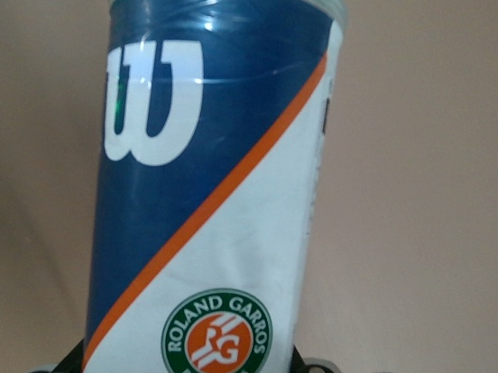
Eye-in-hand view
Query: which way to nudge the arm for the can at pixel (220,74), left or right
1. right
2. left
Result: 1. right
